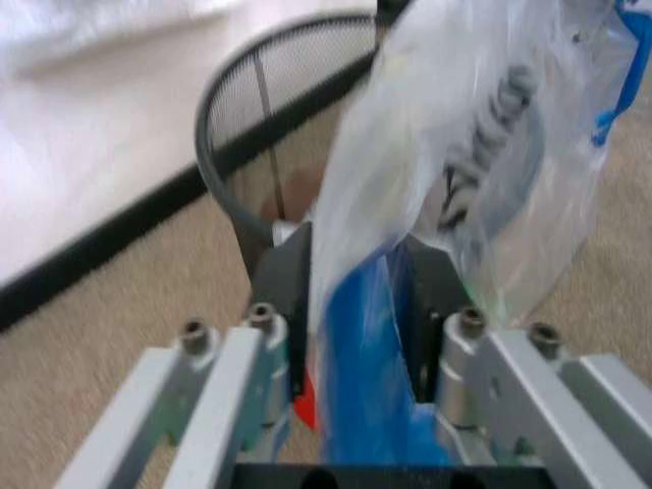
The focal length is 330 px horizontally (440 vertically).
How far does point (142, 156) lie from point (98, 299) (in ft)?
0.533

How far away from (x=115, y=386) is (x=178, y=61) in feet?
1.091

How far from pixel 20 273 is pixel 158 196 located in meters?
0.183

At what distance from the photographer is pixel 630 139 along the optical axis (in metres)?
0.658

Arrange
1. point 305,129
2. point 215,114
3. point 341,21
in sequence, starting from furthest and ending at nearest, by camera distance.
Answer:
point 305,129 → point 341,21 → point 215,114

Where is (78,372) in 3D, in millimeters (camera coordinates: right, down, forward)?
(-303, 115, 409)

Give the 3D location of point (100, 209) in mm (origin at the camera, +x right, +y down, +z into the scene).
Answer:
(-316, -42, 466)

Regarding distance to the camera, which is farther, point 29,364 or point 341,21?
point 29,364

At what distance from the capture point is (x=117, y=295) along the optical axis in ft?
1.519

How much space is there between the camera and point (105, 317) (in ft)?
1.465

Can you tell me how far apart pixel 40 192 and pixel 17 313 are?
5.21 inches

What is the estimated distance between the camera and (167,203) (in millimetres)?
530

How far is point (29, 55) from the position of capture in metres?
0.320

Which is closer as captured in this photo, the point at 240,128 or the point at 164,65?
the point at 240,128

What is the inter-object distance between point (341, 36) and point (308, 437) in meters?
0.315

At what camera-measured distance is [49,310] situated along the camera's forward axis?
453 millimetres

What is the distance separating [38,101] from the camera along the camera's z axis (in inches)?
14.70

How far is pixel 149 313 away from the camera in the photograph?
1.474ft

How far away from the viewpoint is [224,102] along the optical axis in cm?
25.9

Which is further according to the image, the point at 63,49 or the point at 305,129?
the point at 305,129

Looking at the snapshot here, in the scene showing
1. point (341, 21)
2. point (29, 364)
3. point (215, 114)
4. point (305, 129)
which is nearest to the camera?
point (215, 114)

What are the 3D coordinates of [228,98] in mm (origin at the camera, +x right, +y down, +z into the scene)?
(-75, -90, 263)

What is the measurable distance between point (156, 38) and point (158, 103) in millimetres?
65
